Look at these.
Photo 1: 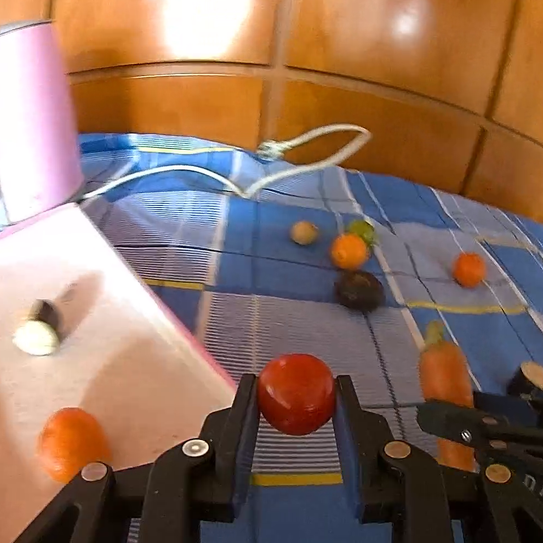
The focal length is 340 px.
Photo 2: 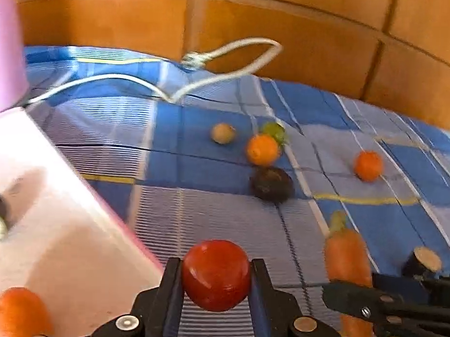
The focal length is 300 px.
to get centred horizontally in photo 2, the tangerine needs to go right.
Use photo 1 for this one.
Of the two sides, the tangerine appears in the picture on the left.
